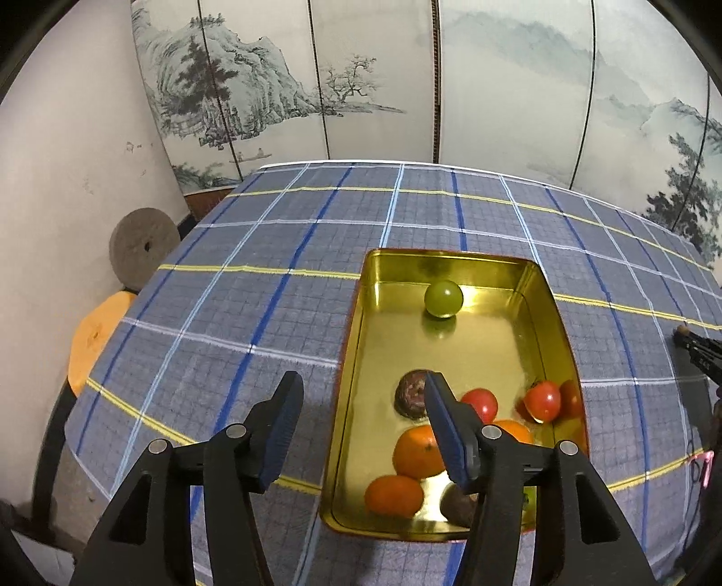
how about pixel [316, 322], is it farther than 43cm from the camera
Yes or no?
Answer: no
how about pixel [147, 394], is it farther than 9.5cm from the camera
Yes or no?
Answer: yes
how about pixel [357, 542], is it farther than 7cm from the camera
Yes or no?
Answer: yes
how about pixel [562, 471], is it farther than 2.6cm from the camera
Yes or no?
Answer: yes
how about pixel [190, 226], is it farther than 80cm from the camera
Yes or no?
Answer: yes
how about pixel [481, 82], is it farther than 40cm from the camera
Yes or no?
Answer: yes
